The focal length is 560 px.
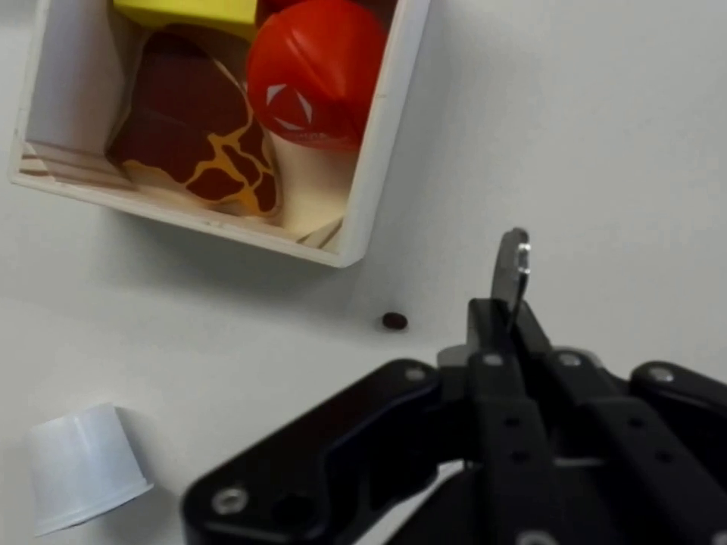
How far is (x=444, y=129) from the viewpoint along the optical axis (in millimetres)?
254

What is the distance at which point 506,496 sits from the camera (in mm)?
76

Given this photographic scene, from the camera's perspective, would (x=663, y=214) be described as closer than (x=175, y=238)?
Yes

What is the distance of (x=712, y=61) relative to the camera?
23.6cm

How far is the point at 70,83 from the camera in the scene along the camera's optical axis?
0.230 meters

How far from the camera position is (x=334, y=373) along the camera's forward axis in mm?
270

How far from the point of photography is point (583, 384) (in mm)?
115

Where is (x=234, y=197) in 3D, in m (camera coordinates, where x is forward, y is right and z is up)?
(0.256, -0.058, 0.034)

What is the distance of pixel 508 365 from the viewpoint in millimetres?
125

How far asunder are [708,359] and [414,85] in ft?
0.608

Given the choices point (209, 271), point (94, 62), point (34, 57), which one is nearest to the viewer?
point (34, 57)

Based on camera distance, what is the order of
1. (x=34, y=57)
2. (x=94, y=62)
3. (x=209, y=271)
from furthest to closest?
(x=209, y=271), (x=94, y=62), (x=34, y=57)

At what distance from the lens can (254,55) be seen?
0.213m

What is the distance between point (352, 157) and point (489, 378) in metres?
0.162

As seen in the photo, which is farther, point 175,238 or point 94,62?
point 175,238

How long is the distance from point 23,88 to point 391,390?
0.189 meters

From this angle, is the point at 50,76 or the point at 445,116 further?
the point at 445,116

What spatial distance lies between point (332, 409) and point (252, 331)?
0.564 ft

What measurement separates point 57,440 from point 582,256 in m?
0.250

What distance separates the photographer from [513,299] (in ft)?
0.503

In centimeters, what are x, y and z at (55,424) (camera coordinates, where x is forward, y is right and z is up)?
(25.5, -13.6, -6.8)

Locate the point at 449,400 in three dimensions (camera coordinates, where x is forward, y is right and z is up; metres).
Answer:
(0.121, 0.019, -0.028)

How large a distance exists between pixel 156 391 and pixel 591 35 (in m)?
0.265
